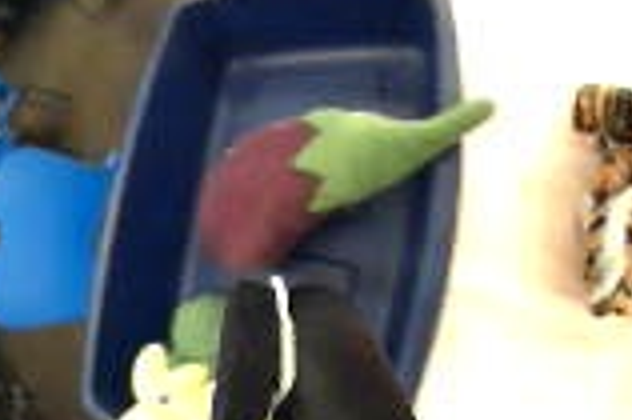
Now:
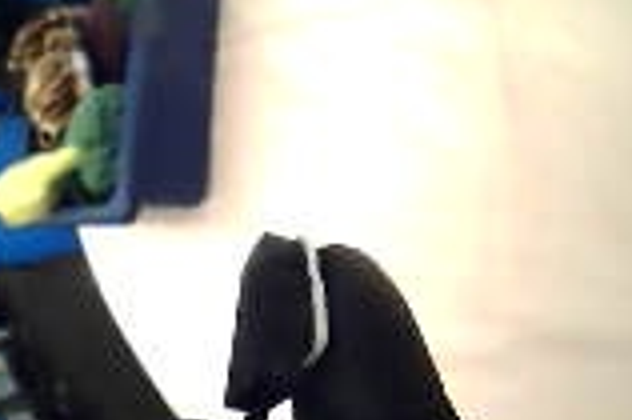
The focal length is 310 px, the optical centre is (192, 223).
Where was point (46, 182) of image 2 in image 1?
moved
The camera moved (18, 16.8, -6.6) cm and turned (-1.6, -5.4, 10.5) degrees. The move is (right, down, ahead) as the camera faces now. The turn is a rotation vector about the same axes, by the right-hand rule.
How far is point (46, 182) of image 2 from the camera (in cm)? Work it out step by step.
Same point in image 1: it moved, so can't triangulate
Depth ≈ 23.6 cm
